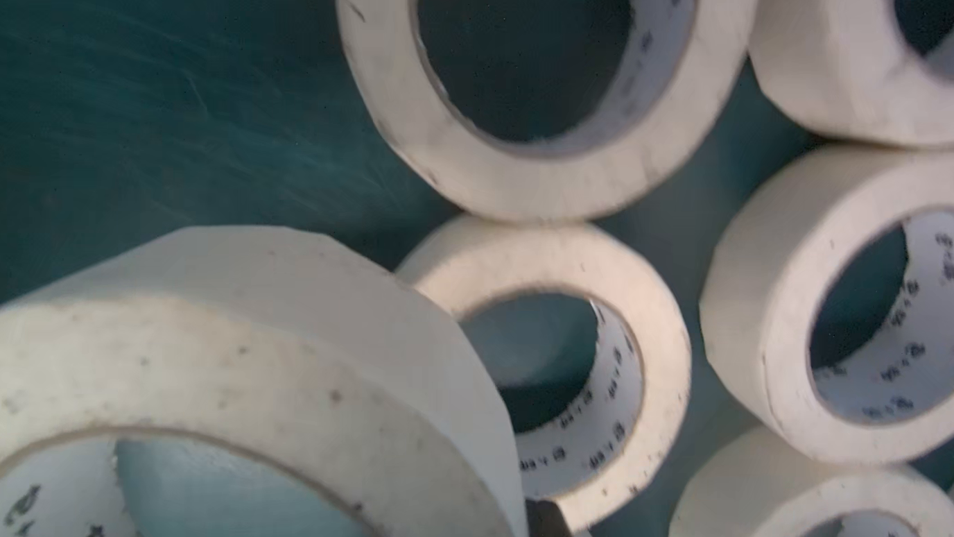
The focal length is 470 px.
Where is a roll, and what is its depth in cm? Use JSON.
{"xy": [864, 411], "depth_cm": 19.2}
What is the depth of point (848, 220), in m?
0.161
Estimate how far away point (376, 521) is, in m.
0.064
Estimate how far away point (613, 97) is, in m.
0.160
